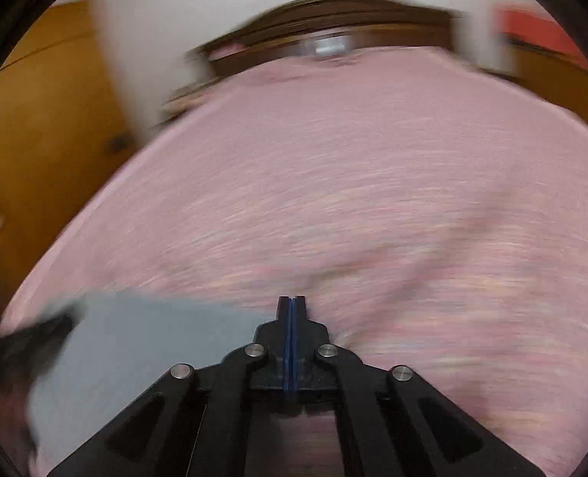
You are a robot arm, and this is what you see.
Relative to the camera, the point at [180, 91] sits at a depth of 1.5 meters.
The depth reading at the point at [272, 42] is 1.4 meters.
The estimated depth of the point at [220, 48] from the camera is 1.5 meters.
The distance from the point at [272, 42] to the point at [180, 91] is 0.8 meters.
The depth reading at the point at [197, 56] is 1.5 meters.
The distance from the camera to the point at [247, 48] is 1.5 meters.
